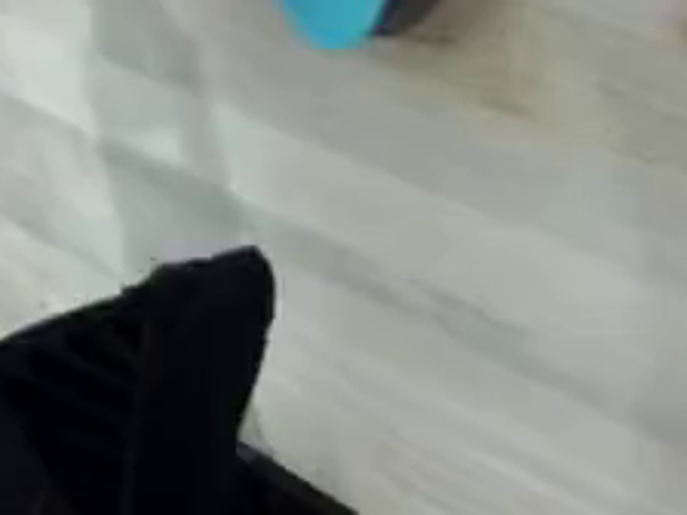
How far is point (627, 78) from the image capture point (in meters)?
0.391

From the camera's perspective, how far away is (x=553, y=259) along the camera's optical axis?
1.458 feet

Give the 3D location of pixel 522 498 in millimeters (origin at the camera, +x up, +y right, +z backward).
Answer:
(-108, 81, -504)

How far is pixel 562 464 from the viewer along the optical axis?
0.478 meters

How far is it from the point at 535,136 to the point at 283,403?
0.791 ft

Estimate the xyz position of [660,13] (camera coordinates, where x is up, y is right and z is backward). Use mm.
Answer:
(84, 110, -374)

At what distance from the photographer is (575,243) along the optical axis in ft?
1.425

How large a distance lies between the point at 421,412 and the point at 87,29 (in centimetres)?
27.5

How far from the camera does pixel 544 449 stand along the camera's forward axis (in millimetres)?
484

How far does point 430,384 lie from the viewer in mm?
522

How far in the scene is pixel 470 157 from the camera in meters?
0.458

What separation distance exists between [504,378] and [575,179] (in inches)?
4.17

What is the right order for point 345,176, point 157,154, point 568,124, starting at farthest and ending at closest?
point 157,154, point 345,176, point 568,124

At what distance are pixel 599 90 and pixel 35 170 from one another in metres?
0.415

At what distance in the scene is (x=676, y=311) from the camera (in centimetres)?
41.0

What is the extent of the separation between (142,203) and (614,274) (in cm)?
30.6

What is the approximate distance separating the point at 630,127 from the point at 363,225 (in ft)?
0.514

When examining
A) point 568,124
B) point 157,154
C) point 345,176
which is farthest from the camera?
point 157,154

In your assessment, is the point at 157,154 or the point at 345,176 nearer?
the point at 345,176

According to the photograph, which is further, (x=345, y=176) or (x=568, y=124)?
(x=345, y=176)

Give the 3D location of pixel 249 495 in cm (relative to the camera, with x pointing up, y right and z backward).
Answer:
(-13.0, -4.9, -63.8)

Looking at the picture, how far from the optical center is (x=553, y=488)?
488mm
